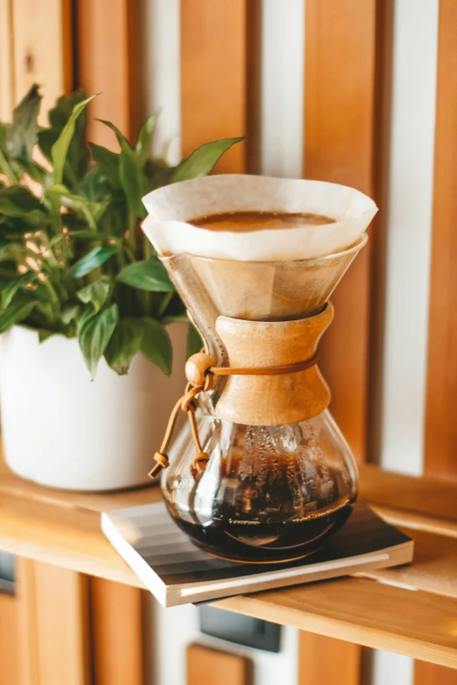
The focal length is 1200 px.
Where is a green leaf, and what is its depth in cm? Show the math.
Position in the image: (130, 173)
Opposite edges: (109, 122), (143, 218)
Apparent size = √((143 - 109)² + (218 - 122)²) = 102 px
Real size ≈ 7.7 cm
Depth = focal length · real size / apparent size = 1200 · 7.7 / 102 = 90.6 cm
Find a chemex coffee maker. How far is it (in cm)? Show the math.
Position in the image: (256, 360)
Opposite edges: (256, 177), (258, 562)
Apparent size = √((258 - 256)² + (562 - 177)²) = 385 px
Real size ≈ 25.5 cm
Depth = focal length · real size / apparent size = 1200 · 25.5 / 385 = 79.5 cm
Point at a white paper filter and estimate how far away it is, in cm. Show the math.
Position in the image: (256, 199)
Opposite edges: (144, 220), (374, 214)
Apparent size = √((374 - 144)² + (220 - 214)²) = 230 px
Real size ≈ 15.9 cm
Depth = focal length · real size / apparent size = 1200 · 15.9 / 230 = 83.0 cm
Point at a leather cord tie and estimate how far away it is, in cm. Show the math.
Position in the image: (204, 383)
Opposite edges: (148, 474), (318, 353)
Apparent size = √((318 - 148)² + (474 - 353)²) = 209 px
Real size ≈ 13.7 cm
Depth = focal length · real size / apparent size = 1200 · 13.7 / 209 = 78.7 cm
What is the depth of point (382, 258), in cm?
98.1
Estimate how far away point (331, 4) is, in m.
0.95
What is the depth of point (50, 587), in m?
1.14
